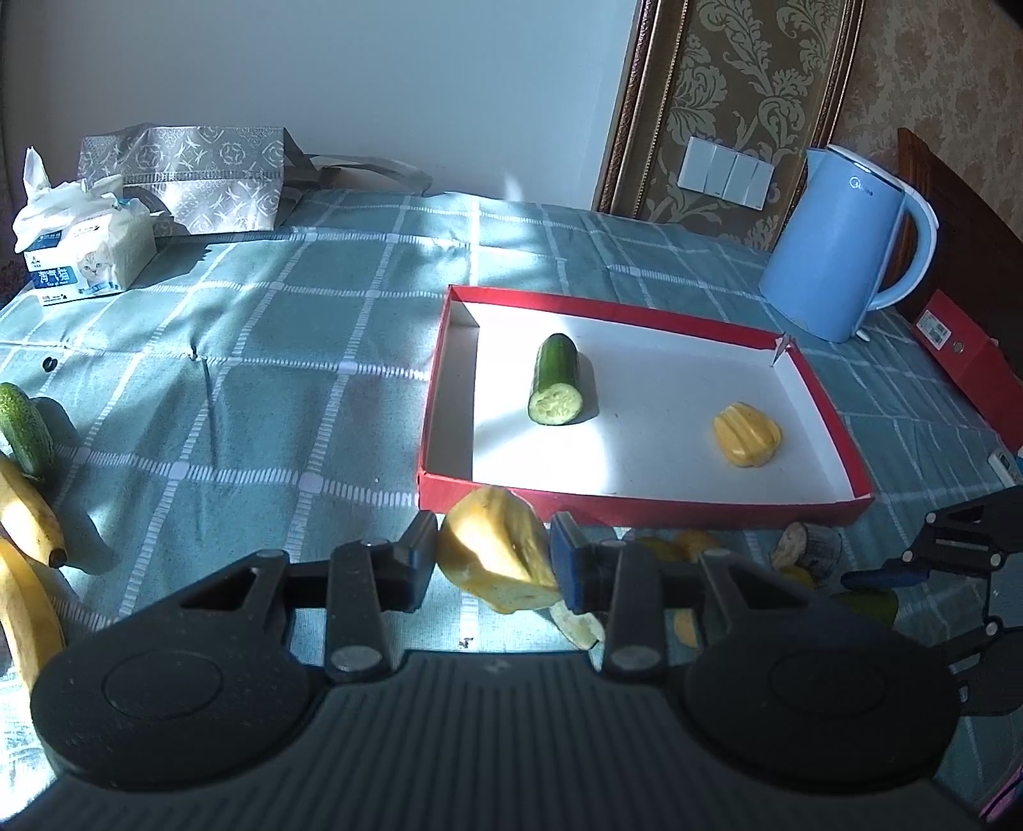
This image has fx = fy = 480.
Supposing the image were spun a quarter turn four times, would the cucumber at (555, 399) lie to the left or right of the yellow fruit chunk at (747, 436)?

left

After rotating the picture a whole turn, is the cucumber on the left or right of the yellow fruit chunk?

left

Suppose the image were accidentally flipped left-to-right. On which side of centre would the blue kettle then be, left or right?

left

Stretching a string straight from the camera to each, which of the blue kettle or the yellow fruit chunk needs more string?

the blue kettle

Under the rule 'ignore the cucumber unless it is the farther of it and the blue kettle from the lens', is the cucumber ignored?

yes

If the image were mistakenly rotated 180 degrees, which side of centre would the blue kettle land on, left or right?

left

